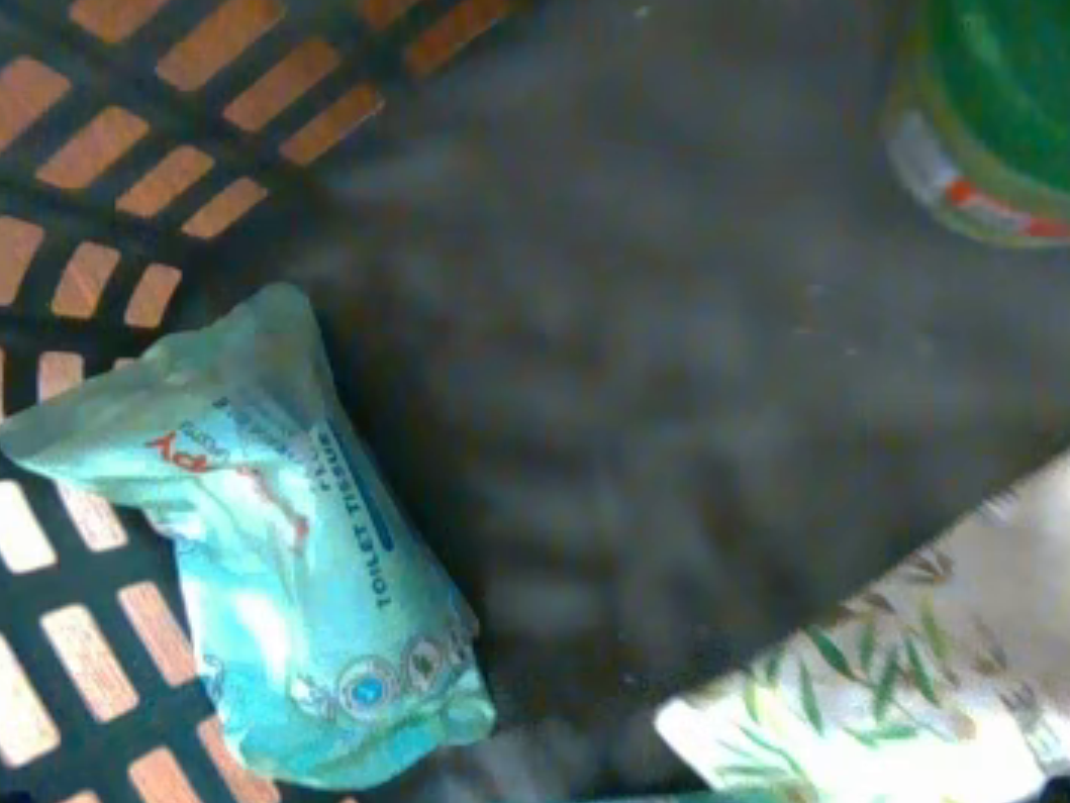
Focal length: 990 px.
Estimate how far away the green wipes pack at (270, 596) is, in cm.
22.6
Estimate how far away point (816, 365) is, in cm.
23.5
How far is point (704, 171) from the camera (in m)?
0.235
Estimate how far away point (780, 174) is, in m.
0.232
